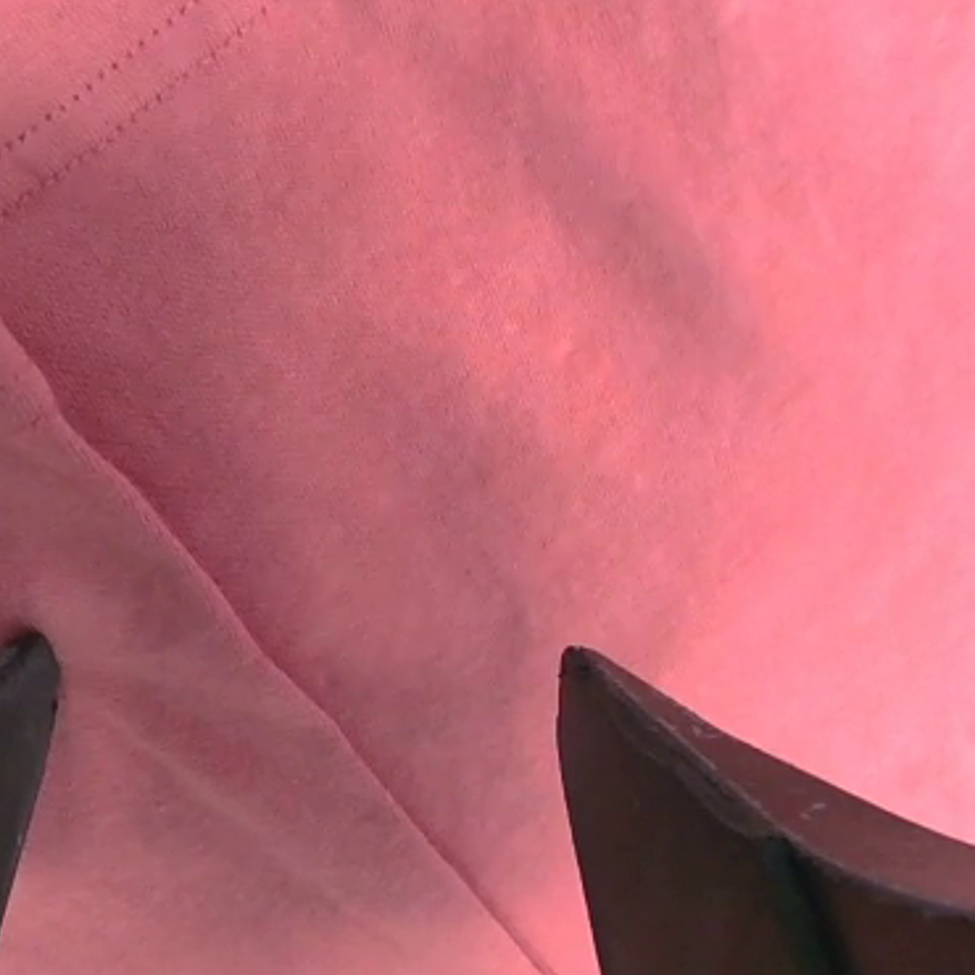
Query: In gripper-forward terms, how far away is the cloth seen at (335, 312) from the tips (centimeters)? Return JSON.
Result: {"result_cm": 3.6}
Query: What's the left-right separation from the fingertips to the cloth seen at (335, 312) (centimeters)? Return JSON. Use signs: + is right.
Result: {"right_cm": 0.5}
